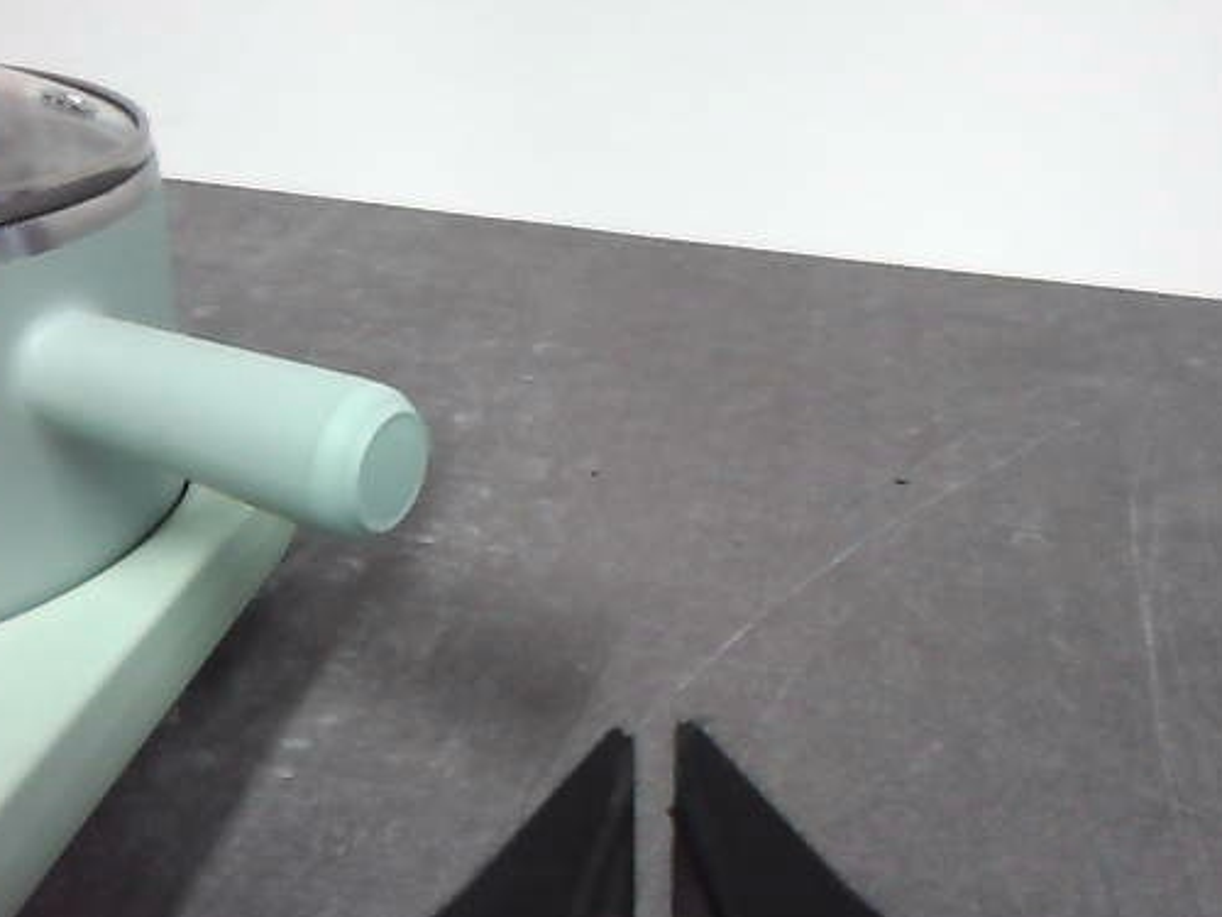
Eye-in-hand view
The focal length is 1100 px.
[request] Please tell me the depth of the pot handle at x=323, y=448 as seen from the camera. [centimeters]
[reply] roughly 20.4cm
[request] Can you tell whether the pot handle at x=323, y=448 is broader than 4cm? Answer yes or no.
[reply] no
